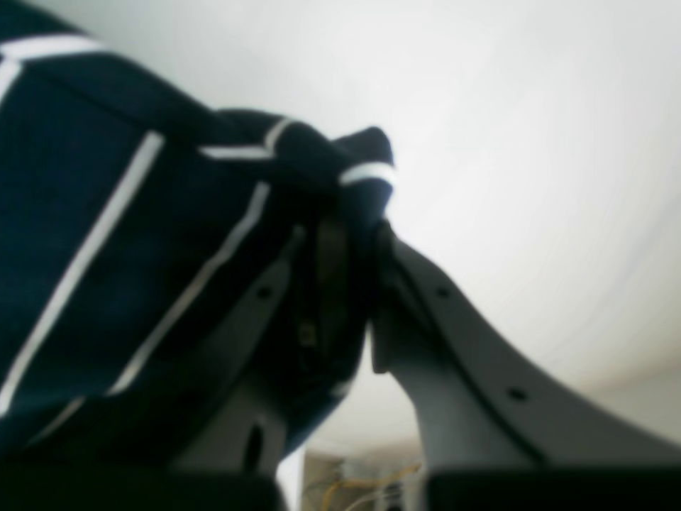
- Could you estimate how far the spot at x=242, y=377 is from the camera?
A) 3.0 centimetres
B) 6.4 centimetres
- B)
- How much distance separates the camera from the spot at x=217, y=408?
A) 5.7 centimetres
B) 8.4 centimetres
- A)
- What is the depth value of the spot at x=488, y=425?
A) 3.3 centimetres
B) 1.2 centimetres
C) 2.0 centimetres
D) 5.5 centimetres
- D)
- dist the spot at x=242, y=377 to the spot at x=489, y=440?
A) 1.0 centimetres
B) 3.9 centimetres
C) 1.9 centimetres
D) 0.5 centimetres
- B)
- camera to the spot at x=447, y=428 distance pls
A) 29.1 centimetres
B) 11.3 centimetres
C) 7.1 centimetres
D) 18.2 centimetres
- C)
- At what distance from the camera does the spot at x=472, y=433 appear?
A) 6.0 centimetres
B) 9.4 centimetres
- A)
